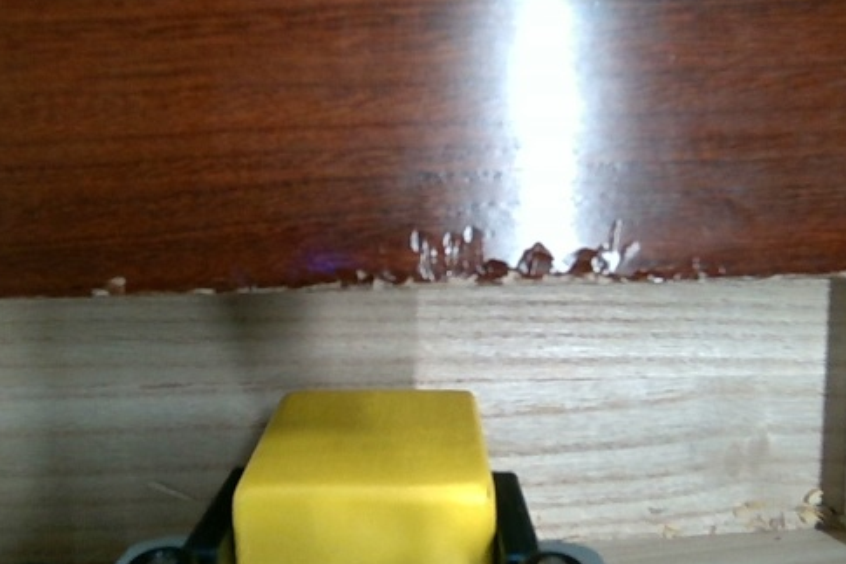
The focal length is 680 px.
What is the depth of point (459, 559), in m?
0.13
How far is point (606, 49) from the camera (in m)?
0.13
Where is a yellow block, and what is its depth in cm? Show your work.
Position in the image: (361, 503)
Edge pixels: (236, 535), (492, 535)
Size in the image = 492 - 236 = 256 px
Physical size ~ 4.9 cm
Depth = focal length * physical size / size in the image = 680 * 4.9 / 256 = 13.0 cm
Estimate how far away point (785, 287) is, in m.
0.22
